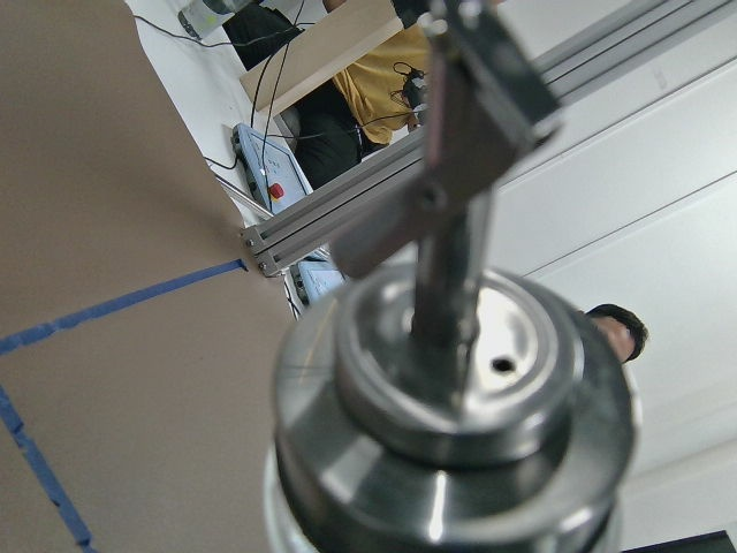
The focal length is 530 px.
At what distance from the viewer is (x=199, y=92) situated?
104.1 cm

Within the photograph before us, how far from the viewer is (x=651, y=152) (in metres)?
2.31

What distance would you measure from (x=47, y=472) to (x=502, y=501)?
29.8cm

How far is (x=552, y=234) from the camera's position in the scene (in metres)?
2.48

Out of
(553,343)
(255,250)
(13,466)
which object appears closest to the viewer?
(553,343)

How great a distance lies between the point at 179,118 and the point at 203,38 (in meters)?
0.64

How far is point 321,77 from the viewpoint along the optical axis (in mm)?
1292

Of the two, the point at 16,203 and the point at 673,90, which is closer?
the point at 16,203

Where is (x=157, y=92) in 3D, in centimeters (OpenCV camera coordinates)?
(-26.4, -22.6, 66.1)

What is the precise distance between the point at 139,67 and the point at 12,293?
40.7 centimetres

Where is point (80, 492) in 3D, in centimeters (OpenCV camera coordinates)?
(-17.8, 13.4, 32.6)

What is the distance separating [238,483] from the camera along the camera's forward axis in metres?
0.46

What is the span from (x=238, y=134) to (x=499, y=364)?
3.303 ft

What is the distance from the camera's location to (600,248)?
7.892 feet

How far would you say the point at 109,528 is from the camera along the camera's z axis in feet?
1.09

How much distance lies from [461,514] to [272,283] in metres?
0.58

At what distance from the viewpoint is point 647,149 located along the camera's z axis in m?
2.31

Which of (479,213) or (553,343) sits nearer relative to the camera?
(479,213)

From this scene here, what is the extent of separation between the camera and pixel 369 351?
0.467 ft

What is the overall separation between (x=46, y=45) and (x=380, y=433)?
0.55m

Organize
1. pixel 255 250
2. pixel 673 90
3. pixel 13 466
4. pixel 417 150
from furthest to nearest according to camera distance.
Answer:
1. pixel 673 90
2. pixel 255 250
3. pixel 417 150
4. pixel 13 466

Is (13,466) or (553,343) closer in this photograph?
(553,343)

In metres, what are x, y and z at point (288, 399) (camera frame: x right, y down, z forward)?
(-0.022, 0.034, 0.145)
